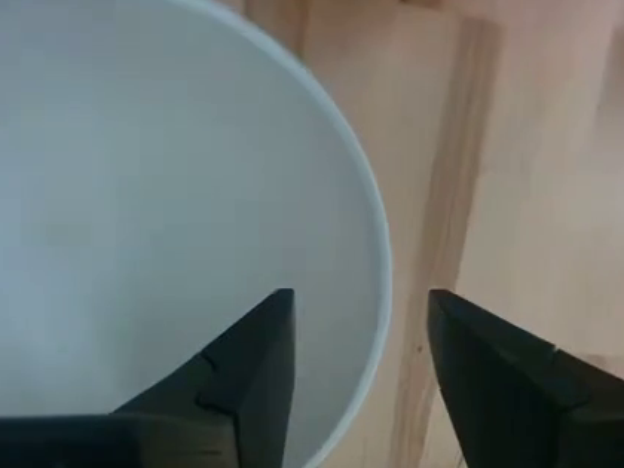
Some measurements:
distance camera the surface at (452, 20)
Looks like 0.182 m.
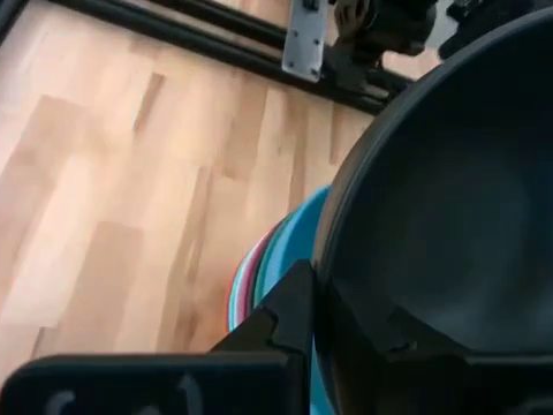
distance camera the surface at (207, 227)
Looks like 0.368 m.
